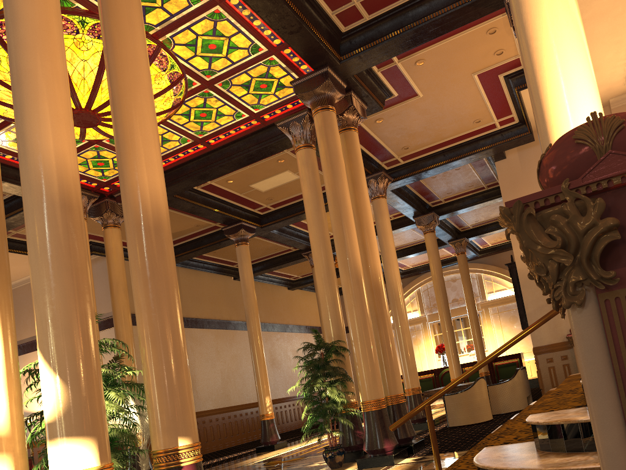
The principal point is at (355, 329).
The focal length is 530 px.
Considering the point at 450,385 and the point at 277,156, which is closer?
the point at 450,385

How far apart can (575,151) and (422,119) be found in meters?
10.3

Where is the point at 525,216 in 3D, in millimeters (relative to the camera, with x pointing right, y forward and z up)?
(363, 1141, 243)

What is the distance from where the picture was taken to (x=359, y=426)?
8632mm

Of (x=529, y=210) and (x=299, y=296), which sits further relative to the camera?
(x=299, y=296)

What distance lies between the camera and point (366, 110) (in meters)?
9.37

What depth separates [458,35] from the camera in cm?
821

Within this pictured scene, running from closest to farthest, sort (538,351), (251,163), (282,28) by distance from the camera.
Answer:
(282,28) → (251,163) → (538,351)

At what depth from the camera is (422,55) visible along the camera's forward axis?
28.2 ft

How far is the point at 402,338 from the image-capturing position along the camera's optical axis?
1188 centimetres

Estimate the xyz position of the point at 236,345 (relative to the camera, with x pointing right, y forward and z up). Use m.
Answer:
(-4.23, 19.00, -0.56)

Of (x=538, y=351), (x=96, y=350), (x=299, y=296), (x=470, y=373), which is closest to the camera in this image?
(x=96, y=350)

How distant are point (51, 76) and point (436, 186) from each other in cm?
1207

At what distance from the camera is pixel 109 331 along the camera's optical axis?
583 inches

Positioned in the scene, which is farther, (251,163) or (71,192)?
(251,163)

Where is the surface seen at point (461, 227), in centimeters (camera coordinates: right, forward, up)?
(383, 1926, 371)

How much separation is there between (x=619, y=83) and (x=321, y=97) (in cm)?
677

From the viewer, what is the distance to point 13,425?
3700mm

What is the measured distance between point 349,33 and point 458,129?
4.42 metres

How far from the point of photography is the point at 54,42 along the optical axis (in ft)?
11.9

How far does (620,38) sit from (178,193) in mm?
8920

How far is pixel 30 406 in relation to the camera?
16.1 m

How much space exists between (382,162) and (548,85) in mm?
9845
